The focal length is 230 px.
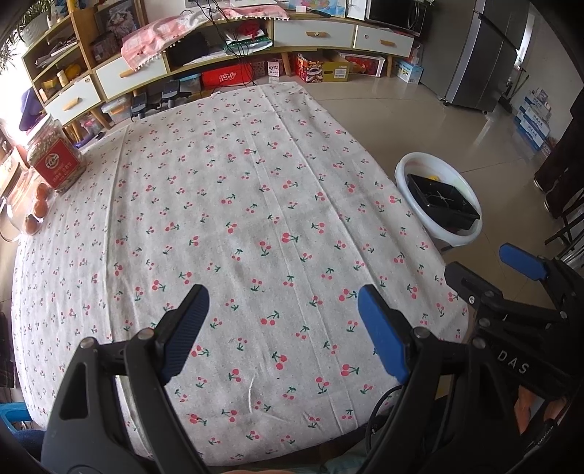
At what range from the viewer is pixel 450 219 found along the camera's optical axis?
267 millimetres

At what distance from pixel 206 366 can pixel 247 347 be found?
46mm

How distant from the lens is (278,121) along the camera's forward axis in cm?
34.0

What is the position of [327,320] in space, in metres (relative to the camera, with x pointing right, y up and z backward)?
(0.042, -0.086, -0.197)

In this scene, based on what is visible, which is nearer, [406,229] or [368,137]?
[406,229]

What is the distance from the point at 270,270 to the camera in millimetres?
223

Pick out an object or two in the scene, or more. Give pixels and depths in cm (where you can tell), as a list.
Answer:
- round orange fruits (38, 210)
- red-label jar (55, 159)
- tabletop (256, 204): 26.2 cm

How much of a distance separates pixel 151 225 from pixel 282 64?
1.206 meters

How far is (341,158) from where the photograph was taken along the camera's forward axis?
11.93 inches

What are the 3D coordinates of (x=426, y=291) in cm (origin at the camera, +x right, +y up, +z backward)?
(16.1, -7.0, -20.9)

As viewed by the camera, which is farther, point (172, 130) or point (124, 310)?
point (172, 130)

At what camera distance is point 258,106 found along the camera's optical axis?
366 mm

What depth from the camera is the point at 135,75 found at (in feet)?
2.343

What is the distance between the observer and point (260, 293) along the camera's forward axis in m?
0.211

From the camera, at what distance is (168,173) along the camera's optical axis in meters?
0.291

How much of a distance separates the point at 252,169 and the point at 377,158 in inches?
24.82

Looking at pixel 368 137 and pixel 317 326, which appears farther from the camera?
pixel 368 137

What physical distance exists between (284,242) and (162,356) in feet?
0.605
